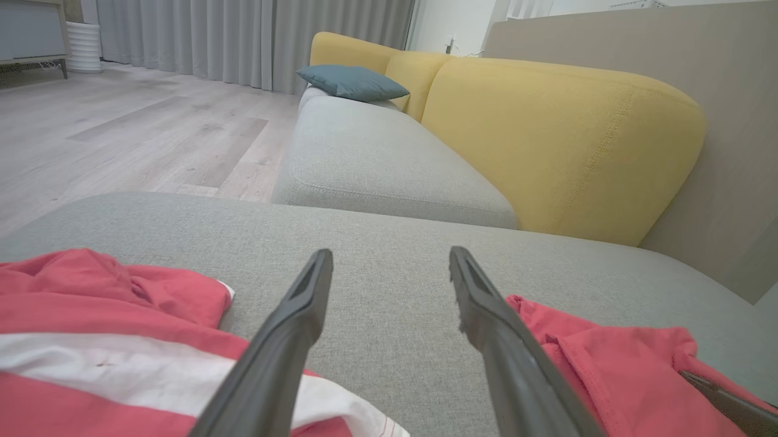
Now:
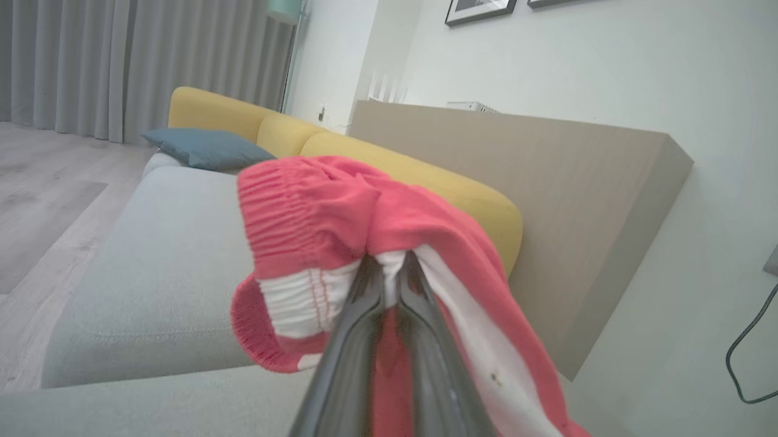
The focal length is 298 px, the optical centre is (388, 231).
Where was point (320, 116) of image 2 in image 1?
[447, 49]
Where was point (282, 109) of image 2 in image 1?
[406, 50]
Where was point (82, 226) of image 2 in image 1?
[257, 149]
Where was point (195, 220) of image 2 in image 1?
[356, 127]
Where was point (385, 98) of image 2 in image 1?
[527, 15]
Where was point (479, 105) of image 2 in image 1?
[654, 3]
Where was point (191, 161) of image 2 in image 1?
[338, 91]
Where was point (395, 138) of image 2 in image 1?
[539, 56]
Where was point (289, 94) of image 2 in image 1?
[412, 37]
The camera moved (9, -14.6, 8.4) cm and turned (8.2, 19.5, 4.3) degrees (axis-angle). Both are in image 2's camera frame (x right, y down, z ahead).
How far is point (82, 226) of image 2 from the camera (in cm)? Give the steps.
Match in image 1: (257, 149)
Lens distortion: too large to triangulate
Depth by eye: about 123.8 cm
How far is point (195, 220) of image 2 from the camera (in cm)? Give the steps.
Match in image 1: (356, 127)
Lens distortion: small
Without the rotation = (356, 127) rotated by (-8.2, -19.5, -4.3) degrees = (242, 172)
Parallax in y = 172 - 220 = -48 px
Pixels from centre = 172 - 231 = -59 px
Depth = (focal length * move down - pixels from centre * move ahead) / parallax = (298 * (-14.6) - (-59) * 8.4) / (-48) = (-4350.8 - (-495.6)) / (-48) = -3855.2 / (-48) = 80.3 cm
